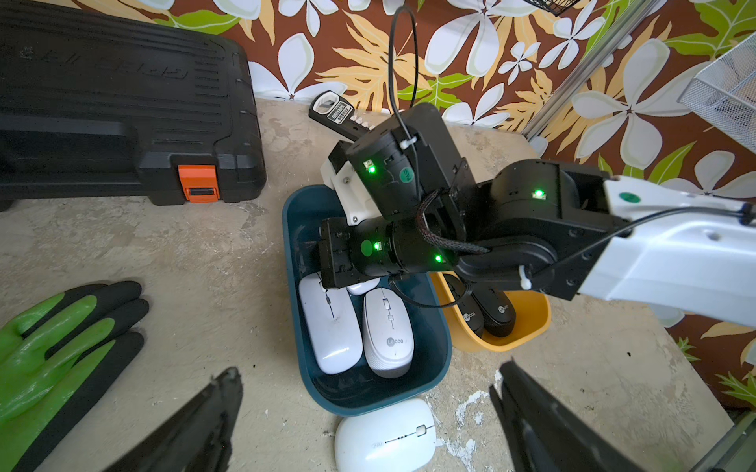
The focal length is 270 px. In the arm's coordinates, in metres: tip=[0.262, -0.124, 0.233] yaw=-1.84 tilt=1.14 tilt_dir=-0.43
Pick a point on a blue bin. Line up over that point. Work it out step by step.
Blue bin: pixel (352, 392)
Going straight down, the gripper lands at: (301, 422)
Offset right in the image ≈ 0.050 m
Offset up in the image ≈ 0.026 m
Image right, in the arm's axes = (cos(yaw), sin(yaw)) = (cos(-1.84), sin(-1.84)) = (-0.266, -0.964)
Image up, in the arm's axes = (-sin(yaw), cos(yaw)) = (0.964, -0.266)
Move = offset right × image right + offset up × image up = 0.050 × (-0.266, -0.964) + 0.026 × (0.964, -0.266) = (0.012, -0.055) m
Goal = tip + move = (0.262, -0.124) + (0.012, -0.055) = (0.274, -0.179) m
Distance to move = √(0.012² + (-0.055)²) = 0.056 m
Lined up before moving (within 0.02 m)? 0.056 ≥ 0.02, so no
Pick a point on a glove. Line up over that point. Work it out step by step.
Glove: pixel (69, 345)
Going straight down, the gripper lands at: (301, 422)
Offset right in the image ≈ -0.201 m
Offset up in the image ≈ 0.045 m
Image right, in the arm's axes = (cos(yaw), sin(yaw)) = (cos(-1.84), sin(-1.84)) = (-0.266, -0.964)
Image up, in the arm's axes = (-sin(yaw), cos(yaw)) = (0.964, -0.266)
Move = offset right × image right + offset up × image up = -0.201 × (-0.266, -0.964) + 0.045 × (0.964, -0.266) = (0.097, 0.182) m
Goal = tip + move = (0.262, -0.124) + (0.097, 0.182) = (0.359, 0.058) m
Distance to move = √(0.097² + 0.182²) = 0.206 m
Lined up before moving (within 0.02 m)? 0.206 ≥ 0.02, so no
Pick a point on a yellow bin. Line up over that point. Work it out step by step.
Yellow bin: pixel (531, 303)
Going straight down, the gripper lands at: (301, 422)
Offset right in the image ≈ 0.307 m
Offset up in the image ≈ 0.140 m
Image right, in the arm's axes = (cos(yaw), sin(yaw)) = (cos(-1.84), sin(-1.84)) = (-0.266, -0.964)
Image up, in the arm's axes = (-sin(yaw), cos(yaw)) = (0.964, -0.266)
Move = offset right × image right + offset up × image up = 0.307 × (-0.266, -0.964) + 0.140 × (0.964, -0.266) = (0.053, -0.333) m
Goal = tip + move = (0.262, -0.124) + (0.053, -0.333) = (0.315, -0.457) m
Distance to move = √(0.053² + (-0.333)²) = 0.337 m
Lined up before moving (within 0.02 m)? 0.337 ≥ 0.02, so no
